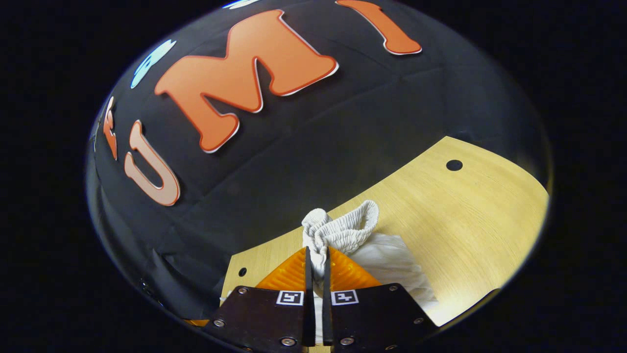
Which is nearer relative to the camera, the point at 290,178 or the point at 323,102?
the point at 323,102

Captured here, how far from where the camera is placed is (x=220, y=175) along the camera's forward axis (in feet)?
1.250

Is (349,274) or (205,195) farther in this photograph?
(205,195)

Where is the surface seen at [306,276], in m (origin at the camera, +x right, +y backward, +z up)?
(-0.005, -0.081, -0.068)

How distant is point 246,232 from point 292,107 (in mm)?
469

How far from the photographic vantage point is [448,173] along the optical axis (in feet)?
0.849

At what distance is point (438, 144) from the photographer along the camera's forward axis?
1.159ft

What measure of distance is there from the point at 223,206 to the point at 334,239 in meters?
0.429

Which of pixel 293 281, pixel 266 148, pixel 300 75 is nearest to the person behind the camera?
pixel 293 281

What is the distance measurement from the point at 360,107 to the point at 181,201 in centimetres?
65.4

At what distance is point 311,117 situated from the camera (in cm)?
33.9

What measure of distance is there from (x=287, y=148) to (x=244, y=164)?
4.83 inches

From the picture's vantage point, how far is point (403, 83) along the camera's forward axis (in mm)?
293

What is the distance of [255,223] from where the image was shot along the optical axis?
473 mm

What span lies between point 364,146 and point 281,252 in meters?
0.393

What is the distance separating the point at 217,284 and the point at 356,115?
3.163 ft

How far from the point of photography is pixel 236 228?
48.1 centimetres

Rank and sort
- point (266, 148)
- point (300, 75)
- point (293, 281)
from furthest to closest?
point (266, 148)
point (300, 75)
point (293, 281)

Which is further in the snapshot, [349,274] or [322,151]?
[322,151]

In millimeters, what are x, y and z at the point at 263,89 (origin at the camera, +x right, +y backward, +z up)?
(-112, -277, 227)

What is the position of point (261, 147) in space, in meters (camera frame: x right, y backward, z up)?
(-0.130, -0.361, 0.092)

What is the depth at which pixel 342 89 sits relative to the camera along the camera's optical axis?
1.015ft

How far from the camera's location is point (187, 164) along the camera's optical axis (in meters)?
0.341
